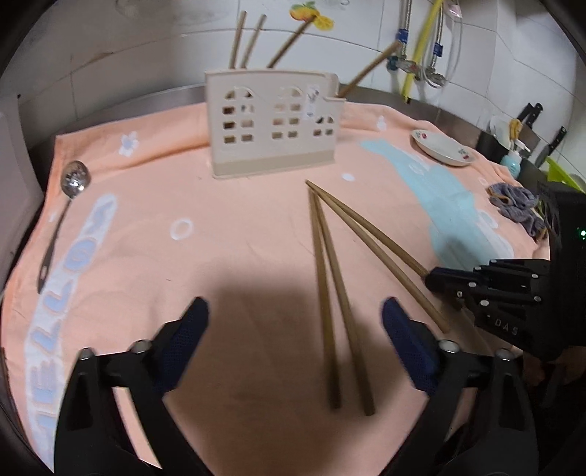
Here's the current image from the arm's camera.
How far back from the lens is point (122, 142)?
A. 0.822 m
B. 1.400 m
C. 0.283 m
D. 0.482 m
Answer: C
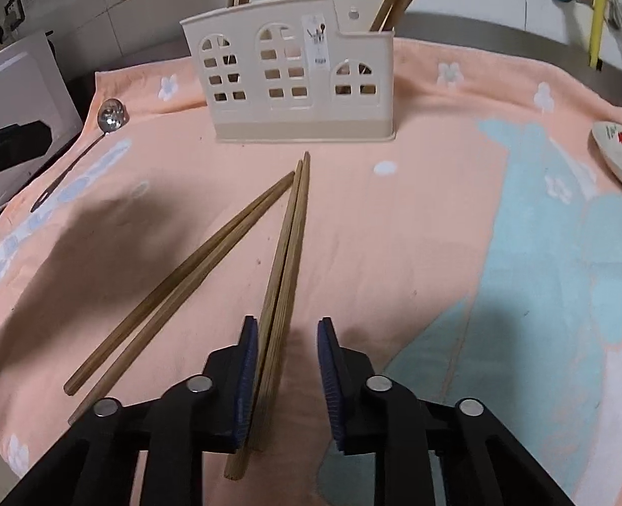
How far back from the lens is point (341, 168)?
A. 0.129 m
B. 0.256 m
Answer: B
